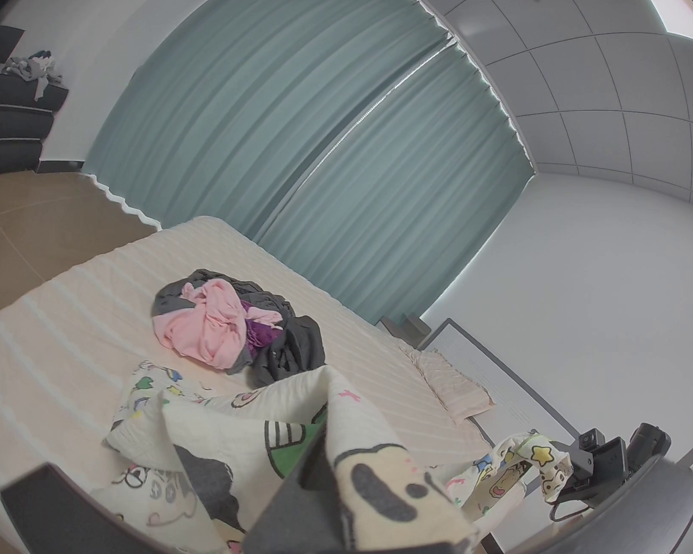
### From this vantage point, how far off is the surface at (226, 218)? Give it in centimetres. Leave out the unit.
143

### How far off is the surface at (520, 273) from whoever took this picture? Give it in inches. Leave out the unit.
62

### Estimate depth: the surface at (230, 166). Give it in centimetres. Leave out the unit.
132

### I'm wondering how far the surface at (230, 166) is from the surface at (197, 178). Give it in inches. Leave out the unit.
10

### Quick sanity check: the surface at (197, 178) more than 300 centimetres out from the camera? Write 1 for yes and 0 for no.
0

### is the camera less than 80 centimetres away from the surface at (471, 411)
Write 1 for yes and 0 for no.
0

